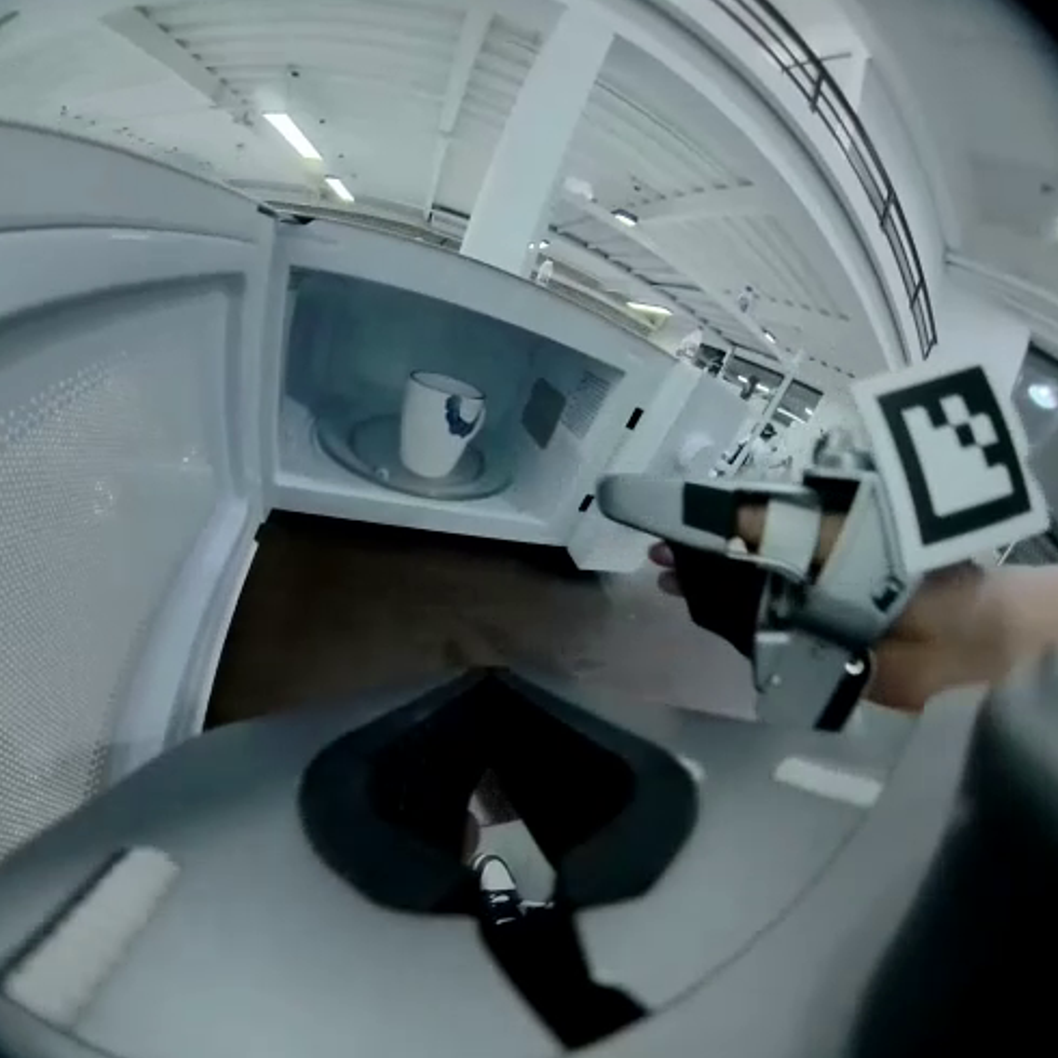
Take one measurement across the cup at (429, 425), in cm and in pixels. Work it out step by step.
Physical span: about 6.9 cm
Edges: (402, 423), (478, 429)
Span in the image = sqrt((478 - 402)^2 + (429 - 423)^2) = 76 px
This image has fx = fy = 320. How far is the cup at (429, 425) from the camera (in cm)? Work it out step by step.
Distance from the camera = focal length * physical span / span in the image = 320 * 6.9 / 76 = 29.1 cm
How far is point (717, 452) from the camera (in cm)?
28.2
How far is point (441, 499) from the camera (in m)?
0.307
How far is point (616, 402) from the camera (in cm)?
26.8
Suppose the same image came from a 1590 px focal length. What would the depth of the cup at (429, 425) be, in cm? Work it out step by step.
Distance from the camera = focal length * physical span / span in the image = 1590 * 6.9 / 76 = 144.4 cm
